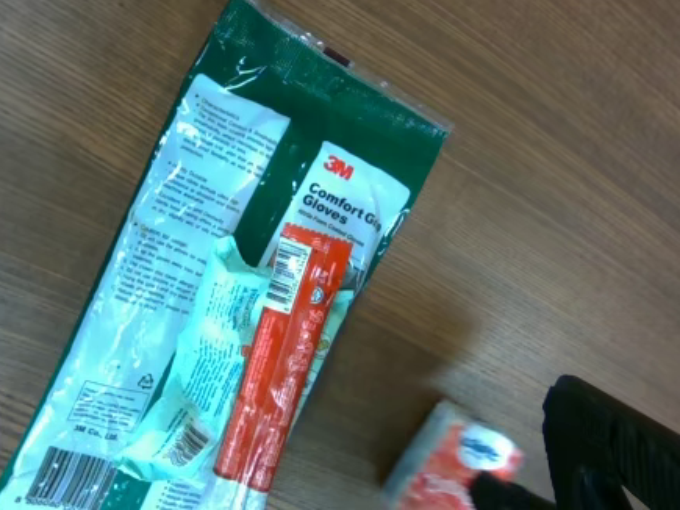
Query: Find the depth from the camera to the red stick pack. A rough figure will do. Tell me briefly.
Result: 9 inches, roughly.
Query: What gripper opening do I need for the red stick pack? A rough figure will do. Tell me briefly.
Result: Close to 1 inch.
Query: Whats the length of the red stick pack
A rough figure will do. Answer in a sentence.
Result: It measures roughly 5 inches.
